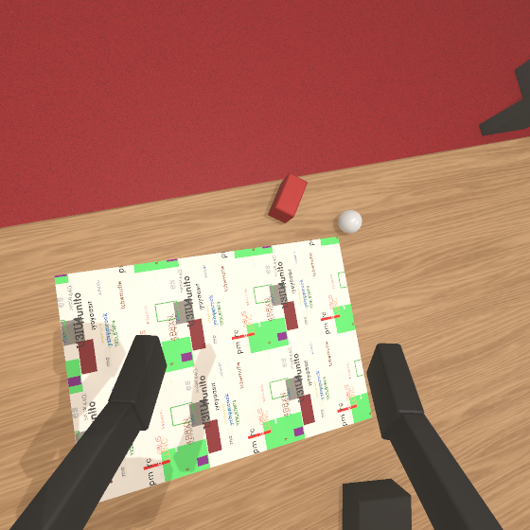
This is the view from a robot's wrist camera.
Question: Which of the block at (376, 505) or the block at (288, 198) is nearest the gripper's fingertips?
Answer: block at (288, 198)

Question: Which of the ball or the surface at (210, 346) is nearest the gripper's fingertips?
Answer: surface at (210, 346)

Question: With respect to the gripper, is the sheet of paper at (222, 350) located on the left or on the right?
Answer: left

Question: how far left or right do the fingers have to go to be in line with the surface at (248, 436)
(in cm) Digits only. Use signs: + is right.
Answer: -2.0

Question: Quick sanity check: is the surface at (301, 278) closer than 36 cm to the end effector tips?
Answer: Yes.

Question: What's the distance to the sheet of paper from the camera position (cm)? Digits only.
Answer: 33.9

